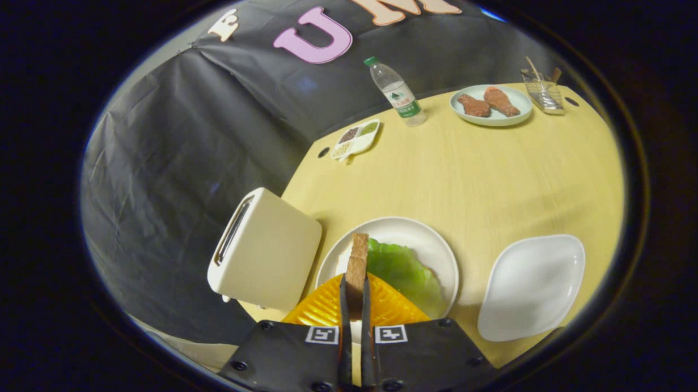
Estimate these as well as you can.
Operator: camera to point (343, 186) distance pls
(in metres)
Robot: 0.431m
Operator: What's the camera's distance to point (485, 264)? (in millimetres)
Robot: 157mm
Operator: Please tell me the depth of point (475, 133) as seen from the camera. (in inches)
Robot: 11.2in
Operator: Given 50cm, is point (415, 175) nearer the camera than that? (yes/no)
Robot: yes
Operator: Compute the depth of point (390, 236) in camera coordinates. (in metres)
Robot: 0.254m
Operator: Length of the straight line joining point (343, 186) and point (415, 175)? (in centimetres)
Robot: 17.6cm
